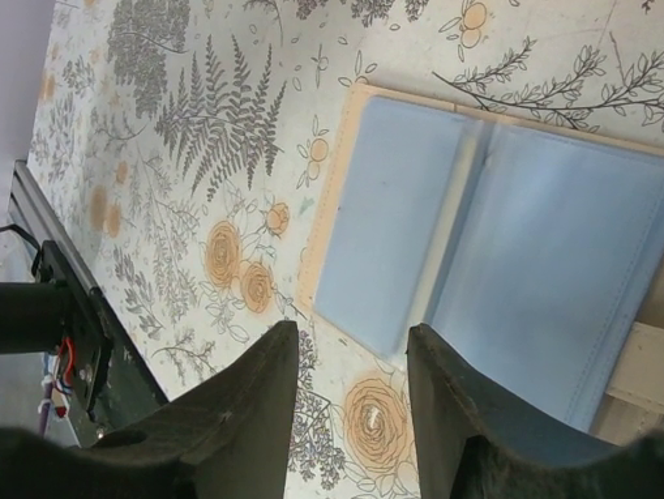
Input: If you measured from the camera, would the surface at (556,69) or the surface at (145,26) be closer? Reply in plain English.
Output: Looks like the surface at (556,69).
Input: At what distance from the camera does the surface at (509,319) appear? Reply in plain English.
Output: Close to 18.3 centimeters.
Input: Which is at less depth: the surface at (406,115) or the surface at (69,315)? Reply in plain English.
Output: I'd say the surface at (406,115).
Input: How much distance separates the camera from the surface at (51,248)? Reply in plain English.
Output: Around 56.1 centimeters.
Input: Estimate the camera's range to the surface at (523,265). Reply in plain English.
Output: Depth: 18.2 centimeters.
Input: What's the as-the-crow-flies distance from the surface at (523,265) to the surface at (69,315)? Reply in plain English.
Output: The distance is about 43.6 centimeters.
